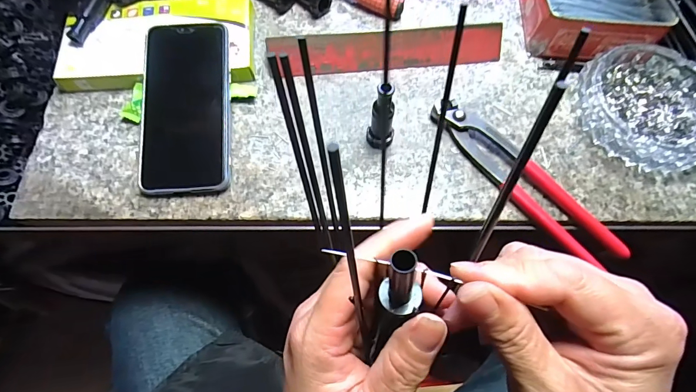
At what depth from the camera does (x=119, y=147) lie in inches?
13.20

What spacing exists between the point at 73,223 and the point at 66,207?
0.01 metres

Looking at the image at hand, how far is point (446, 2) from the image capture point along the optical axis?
41.5cm

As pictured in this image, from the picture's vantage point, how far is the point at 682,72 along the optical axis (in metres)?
0.35

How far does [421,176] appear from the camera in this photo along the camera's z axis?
0.33 meters

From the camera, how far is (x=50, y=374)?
967mm

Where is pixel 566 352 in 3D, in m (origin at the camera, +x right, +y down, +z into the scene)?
(0.088, 0.063, 0.149)

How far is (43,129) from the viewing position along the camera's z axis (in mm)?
340

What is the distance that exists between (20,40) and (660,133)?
599 mm

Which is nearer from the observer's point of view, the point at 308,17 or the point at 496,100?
the point at 496,100

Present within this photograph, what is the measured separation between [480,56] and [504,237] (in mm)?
184

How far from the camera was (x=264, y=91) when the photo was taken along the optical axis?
1.187 feet

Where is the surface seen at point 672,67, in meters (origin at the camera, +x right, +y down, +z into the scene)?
(0.312, -0.123, 0.356)

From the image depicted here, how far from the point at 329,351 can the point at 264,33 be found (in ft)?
1.12

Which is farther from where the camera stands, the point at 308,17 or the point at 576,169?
the point at 308,17

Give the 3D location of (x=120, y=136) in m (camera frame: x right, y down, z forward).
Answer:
(-0.209, -0.055, 0.340)

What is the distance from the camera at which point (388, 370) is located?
0.496 feet

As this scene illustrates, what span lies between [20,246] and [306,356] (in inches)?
24.25

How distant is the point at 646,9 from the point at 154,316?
1.991 ft

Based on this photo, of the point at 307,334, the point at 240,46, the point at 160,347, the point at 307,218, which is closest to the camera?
the point at 307,334

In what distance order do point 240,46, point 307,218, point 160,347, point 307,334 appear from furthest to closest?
point 160,347
point 240,46
point 307,218
point 307,334

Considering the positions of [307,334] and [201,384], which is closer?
[307,334]

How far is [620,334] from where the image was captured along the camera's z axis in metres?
0.13
